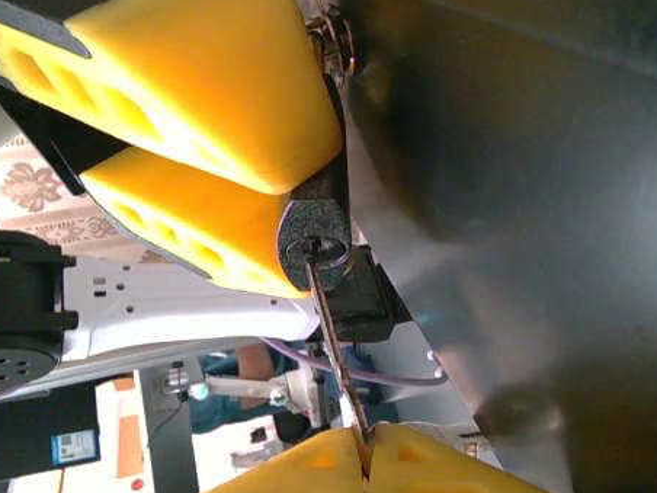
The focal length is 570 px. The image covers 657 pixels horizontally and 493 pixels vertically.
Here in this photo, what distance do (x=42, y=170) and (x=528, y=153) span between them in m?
0.78

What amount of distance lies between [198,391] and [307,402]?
408 millimetres

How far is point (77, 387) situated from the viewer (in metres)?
0.99

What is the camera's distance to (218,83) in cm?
8.3

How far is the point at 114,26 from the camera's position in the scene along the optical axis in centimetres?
7.9

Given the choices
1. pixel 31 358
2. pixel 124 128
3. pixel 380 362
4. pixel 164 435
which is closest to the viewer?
pixel 124 128

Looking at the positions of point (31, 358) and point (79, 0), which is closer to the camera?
point (79, 0)

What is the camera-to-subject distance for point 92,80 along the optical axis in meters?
0.09

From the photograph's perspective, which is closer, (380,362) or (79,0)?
(79,0)

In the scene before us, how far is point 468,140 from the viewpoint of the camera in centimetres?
7.2

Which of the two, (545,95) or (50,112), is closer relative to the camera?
(545,95)

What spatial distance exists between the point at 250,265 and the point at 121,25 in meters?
0.05

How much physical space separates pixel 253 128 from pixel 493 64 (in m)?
0.04

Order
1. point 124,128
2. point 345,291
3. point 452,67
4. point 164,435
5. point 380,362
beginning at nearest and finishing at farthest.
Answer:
1. point 452,67
2. point 124,128
3. point 345,291
4. point 380,362
5. point 164,435

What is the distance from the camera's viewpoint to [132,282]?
42.3cm

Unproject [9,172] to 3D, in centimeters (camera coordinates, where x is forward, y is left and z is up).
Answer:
(71.9, 39.6, 9.2)

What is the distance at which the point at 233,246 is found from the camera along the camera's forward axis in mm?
117

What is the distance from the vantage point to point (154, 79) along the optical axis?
0.265 feet

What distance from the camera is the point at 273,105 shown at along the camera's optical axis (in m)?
0.09

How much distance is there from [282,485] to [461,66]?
0.186ft

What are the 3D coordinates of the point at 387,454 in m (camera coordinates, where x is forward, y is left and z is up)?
(0.080, -0.008, -0.029)

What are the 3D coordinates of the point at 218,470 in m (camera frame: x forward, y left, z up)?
(3.545, 0.675, -1.382)
